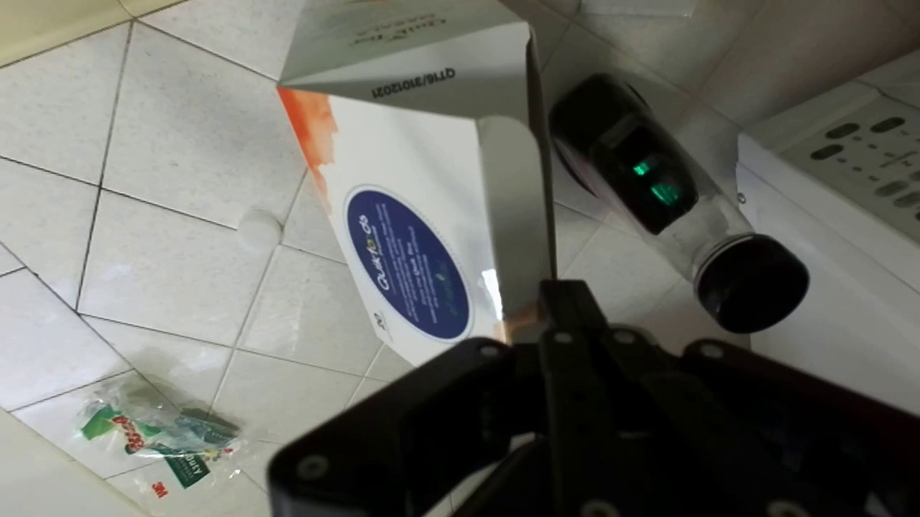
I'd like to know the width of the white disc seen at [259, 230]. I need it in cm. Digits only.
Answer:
2.9
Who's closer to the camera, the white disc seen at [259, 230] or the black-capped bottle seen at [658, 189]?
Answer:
black-capped bottle
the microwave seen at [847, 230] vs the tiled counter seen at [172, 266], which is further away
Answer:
tiled counter
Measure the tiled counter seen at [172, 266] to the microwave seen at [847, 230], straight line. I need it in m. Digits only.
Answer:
0.423
